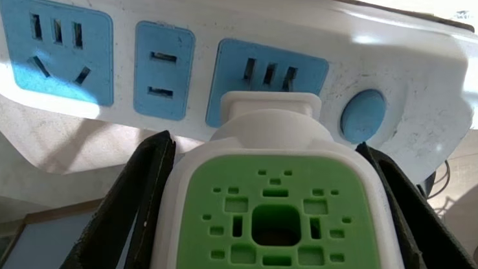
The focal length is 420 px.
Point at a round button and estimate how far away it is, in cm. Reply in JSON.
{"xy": [363, 114], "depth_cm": 14.4}
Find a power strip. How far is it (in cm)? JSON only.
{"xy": [113, 36], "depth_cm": 13.6}
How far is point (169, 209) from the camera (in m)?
0.088
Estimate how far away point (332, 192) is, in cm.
8.7
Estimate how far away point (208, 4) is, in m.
0.128
